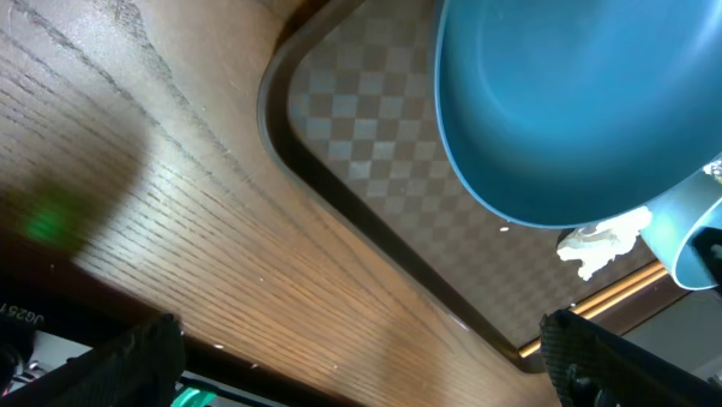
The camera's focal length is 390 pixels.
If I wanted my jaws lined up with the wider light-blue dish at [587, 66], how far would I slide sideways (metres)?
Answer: Roughly 0.129 metres right for the wider light-blue dish at [587, 66].
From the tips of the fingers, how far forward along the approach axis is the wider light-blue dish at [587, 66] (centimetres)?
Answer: It's 15.7 centimetres.
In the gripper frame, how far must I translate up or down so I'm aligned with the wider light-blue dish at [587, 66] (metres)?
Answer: For the arm to point straight at the wider light-blue dish at [587, 66], its up/down shift in gripper coordinates is 0.042 metres up.
